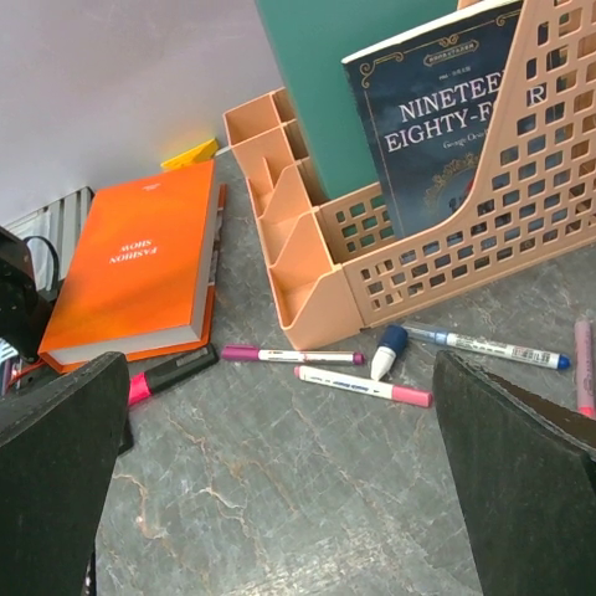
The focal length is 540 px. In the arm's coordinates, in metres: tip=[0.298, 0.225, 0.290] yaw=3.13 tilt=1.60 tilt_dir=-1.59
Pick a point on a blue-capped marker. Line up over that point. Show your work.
Blue-capped marker: pixel (395, 338)
Going straight down, the gripper lands at: (412, 590)
Gap right in the image ≈ 0.017 m, ignoring height (the point only appears left of the landing spot because of the viewpoint)
Gap up in the image ≈ 0.192 m
Image right, in the arm's axes = (cos(yaw), sin(yaw)) = (cos(3.13), sin(3.13)) = (-1.000, 0.012)
Image up, in the arm's axes = (-sin(yaw), cos(yaw)) = (-0.012, -1.000)
Move = gap right × image right + gap up × image up = 0.017 × (-1.000, 0.012) + 0.192 × (-0.012, -1.000) = (-0.019, -0.192) m
New position = tip + move = (0.298, 0.225) + (-0.019, -0.192) = (0.279, 0.033) m
Length of the move = √((-0.019)² + (-0.192)²) = 0.193 m
Already lined up (within 0.02 m)? 0.193 ≥ 0.02, so no
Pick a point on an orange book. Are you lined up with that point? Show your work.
Orange book: pixel (135, 301)
Going straight down, the gripper lands at: (412, 590)
Gap right in the image ≈ -0.237 m
Gap up in the image ≈ 0.280 m
Image right, in the arm's axes = (cos(yaw), sin(yaw)) = (cos(3.13), sin(3.13)) = (-1.000, 0.012)
Image up, in the arm's axes = (-sin(yaw), cos(yaw)) = (-0.012, -1.000)
Move = gap right × image right + gap up × image up = -0.237 × (-1.000, 0.012) + 0.280 × (-0.012, -1.000) = (0.234, -0.283) m
New position = tip + move = (0.298, 0.225) + (0.234, -0.283) = (0.532, -0.058) m
Length of the move = √(0.234² + (-0.283)²) = 0.367 m
Lined up (within 0.02 m)? 0.367 ≥ 0.02, so no
